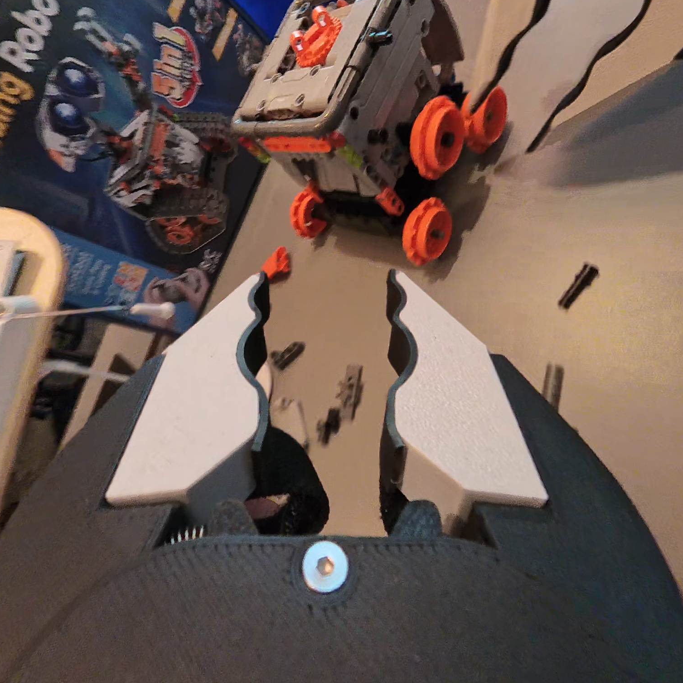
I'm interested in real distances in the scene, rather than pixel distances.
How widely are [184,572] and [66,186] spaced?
346 millimetres

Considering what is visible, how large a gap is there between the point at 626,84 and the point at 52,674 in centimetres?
23.0

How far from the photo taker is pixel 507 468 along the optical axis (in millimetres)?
69

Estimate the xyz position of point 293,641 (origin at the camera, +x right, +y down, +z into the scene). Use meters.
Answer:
(-0.006, 0.035, 0.046)

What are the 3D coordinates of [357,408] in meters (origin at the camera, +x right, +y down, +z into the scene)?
(0.010, 0.044, 0.255)

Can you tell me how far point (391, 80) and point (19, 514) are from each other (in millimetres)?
209

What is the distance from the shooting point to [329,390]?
10.70 inches

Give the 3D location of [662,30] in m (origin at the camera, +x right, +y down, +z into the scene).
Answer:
(0.117, -0.114, 0.129)

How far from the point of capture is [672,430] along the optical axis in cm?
16.1

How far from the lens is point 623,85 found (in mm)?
146

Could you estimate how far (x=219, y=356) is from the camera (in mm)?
91

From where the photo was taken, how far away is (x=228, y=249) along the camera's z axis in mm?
391

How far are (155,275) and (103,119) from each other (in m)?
0.137

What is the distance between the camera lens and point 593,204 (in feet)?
0.634

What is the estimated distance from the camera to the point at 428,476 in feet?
0.225

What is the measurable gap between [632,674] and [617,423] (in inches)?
6.14

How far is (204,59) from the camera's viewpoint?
12.15 inches

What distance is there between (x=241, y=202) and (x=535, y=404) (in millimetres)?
374
